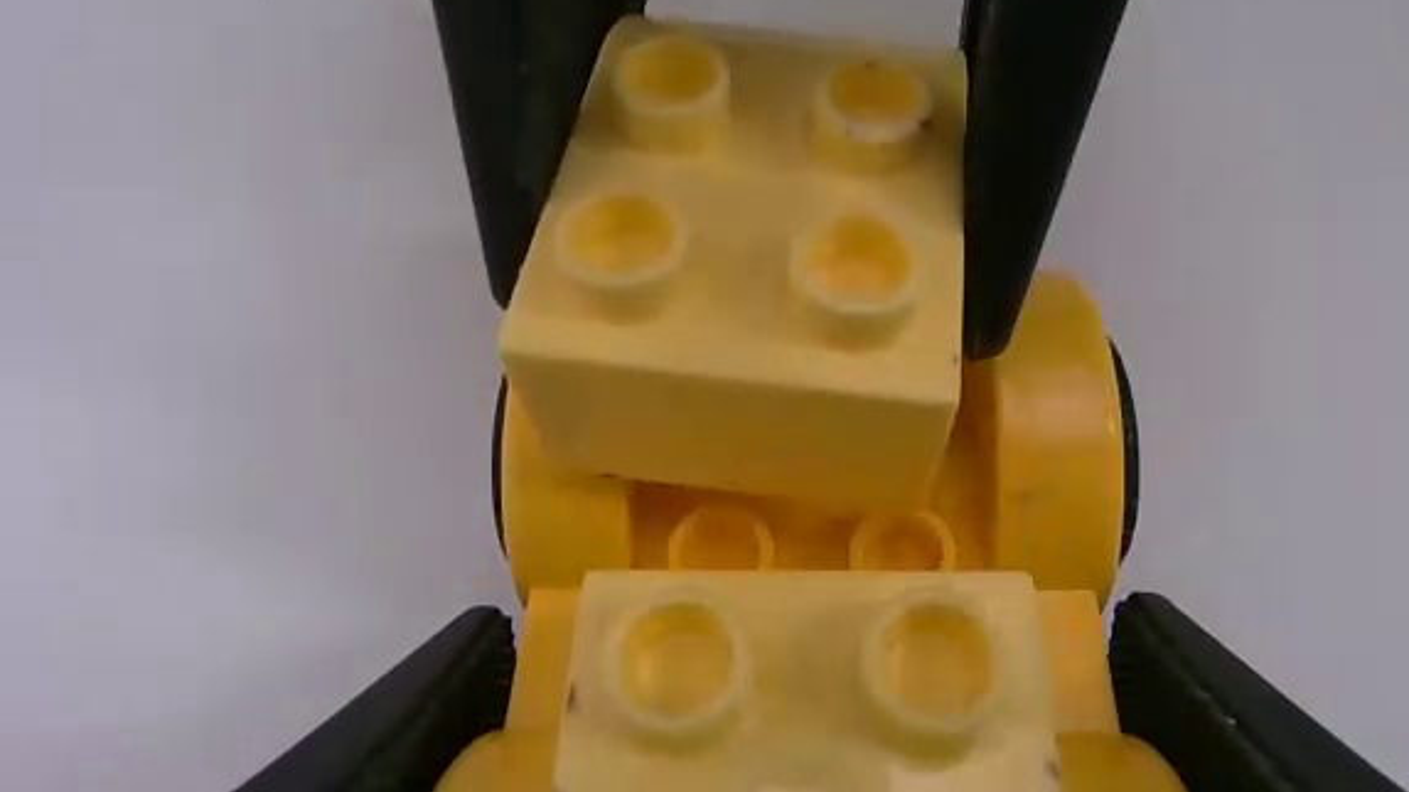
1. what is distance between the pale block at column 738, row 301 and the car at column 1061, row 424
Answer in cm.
3.2 cm.
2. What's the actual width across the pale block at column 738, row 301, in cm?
3.2 cm.
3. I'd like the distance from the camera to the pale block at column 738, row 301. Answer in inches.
2.7 in.
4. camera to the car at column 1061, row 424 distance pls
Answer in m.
0.084 m.
